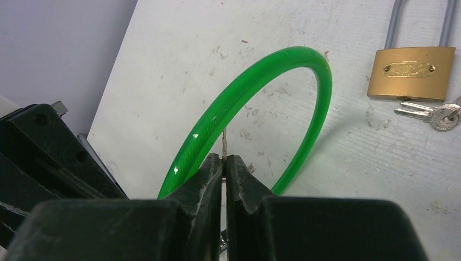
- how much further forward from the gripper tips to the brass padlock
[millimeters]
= 90
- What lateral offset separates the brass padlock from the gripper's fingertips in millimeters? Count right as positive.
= 164
